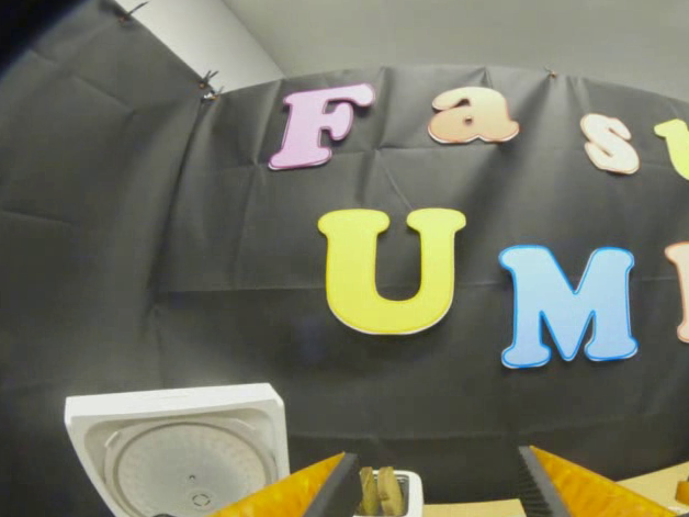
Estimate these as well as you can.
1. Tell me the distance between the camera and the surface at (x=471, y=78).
91.8 centimeters.
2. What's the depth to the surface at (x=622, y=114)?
72.9 centimeters.
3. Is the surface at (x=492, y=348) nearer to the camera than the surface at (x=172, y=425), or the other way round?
The surface at (x=172, y=425).
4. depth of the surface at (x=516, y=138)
80.8 centimeters.
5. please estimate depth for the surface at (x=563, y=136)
77.1 centimeters.
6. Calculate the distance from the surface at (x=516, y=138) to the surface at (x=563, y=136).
14.0 centimeters.
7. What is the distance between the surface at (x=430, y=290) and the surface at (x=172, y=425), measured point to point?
62.5 centimeters.
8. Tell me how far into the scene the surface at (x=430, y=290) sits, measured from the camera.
77.5 centimeters.
